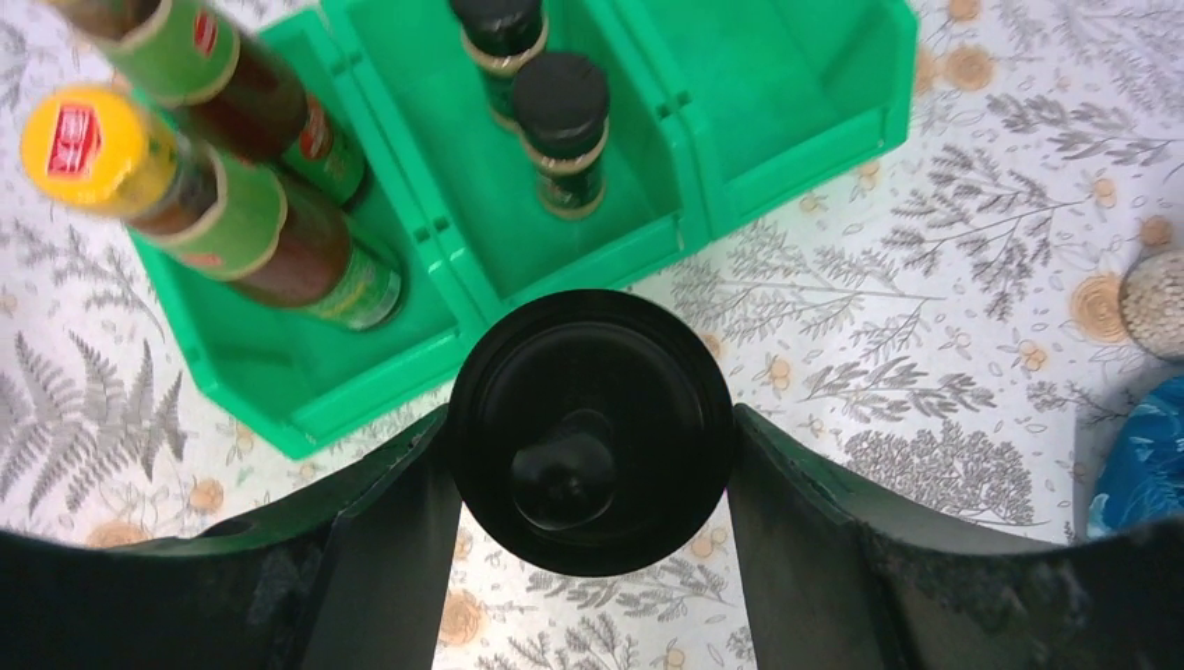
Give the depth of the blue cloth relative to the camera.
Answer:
29.3 centimetres.
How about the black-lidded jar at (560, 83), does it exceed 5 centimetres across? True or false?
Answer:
False.
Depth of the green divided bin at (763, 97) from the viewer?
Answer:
35.2 centimetres.
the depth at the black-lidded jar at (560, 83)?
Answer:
24.2 centimetres.
